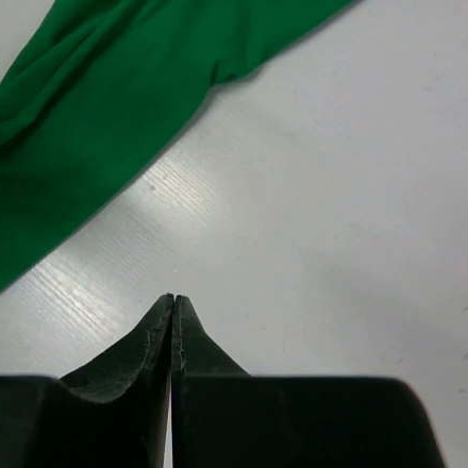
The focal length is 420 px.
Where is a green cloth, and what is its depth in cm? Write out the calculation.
Position in the image: (111, 77)
Edge pixels: (18, 56), (125, 185)
Apparent size = √((125 − 18)² + (185 − 56)²) = 168 px
Real size ≈ 14.5 cm
Depth = focal length × real size / apparent size = 420 × 14.5 / 168 = 36.2 cm
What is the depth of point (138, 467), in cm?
6.5
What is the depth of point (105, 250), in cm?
35.7
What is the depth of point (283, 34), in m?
0.34
